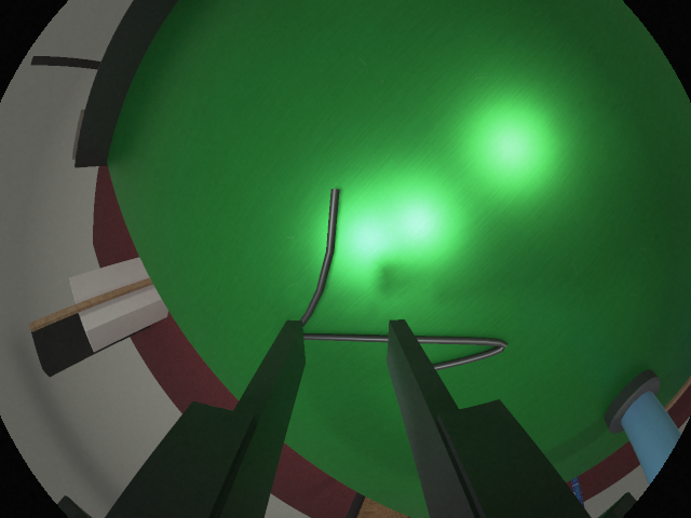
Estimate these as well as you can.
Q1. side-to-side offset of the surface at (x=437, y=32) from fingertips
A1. right 0.071 metres

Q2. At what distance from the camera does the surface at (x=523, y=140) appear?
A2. approx. 0.115 metres

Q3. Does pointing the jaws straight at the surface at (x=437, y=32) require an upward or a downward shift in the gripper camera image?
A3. up

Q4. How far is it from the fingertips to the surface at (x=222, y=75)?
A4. approx. 0.293 metres

